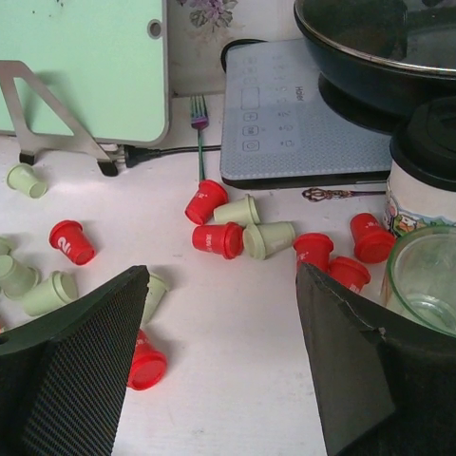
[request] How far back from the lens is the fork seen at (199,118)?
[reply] 50.9 centimetres.
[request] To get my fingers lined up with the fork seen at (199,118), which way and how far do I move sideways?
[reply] 2.7 centimetres left.
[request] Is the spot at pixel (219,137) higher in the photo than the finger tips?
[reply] Yes.
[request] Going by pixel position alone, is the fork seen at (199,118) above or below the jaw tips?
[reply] Above.
